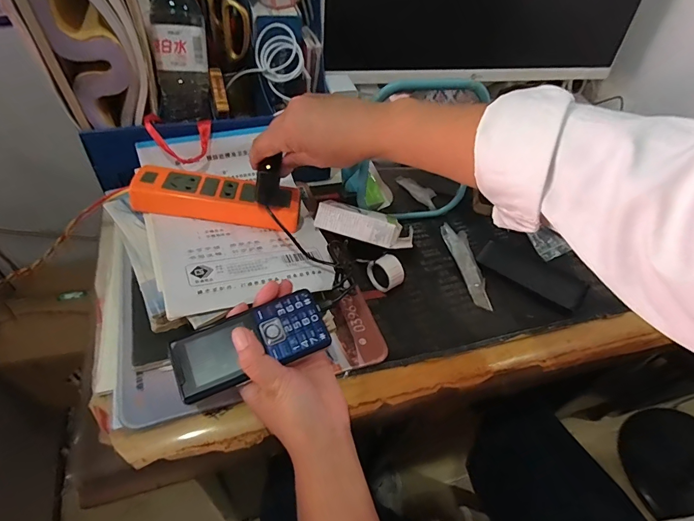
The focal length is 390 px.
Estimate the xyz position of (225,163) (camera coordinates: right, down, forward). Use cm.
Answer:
(-15.2, -12.0, 48.2)

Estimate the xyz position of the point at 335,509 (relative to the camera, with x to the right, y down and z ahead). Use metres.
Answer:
(-0.009, 0.190, 0.292)

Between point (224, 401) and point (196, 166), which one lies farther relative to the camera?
point (196, 166)

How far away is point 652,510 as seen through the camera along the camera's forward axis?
1.014 m

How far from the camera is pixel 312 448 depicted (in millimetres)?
291

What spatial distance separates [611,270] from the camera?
0.281 m

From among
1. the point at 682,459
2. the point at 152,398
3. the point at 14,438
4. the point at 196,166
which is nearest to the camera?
the point at 152,398

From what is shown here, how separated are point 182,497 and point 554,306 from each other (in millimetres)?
967

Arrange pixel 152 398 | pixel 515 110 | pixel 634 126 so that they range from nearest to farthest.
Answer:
1. pixel 634 126
2. pixel 515 110
3. pixel 152 398

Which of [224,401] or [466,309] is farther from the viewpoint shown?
[466,309]

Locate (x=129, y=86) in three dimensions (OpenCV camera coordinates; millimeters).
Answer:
(-243, -194, 427)

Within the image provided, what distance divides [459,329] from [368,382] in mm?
122

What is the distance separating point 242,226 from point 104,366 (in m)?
0.191

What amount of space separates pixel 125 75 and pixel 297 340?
348 millimetres

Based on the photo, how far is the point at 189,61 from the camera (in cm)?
45.3

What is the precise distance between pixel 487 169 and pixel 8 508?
0.997 m

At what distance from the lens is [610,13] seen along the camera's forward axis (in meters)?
0.701

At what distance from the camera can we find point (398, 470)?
961mm

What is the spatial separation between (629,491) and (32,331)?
146.7 cm

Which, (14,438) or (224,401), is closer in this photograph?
(224,401)

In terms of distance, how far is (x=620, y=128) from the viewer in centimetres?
26.3

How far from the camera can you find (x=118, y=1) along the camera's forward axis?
37.7cm

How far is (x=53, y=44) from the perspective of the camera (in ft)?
1.229
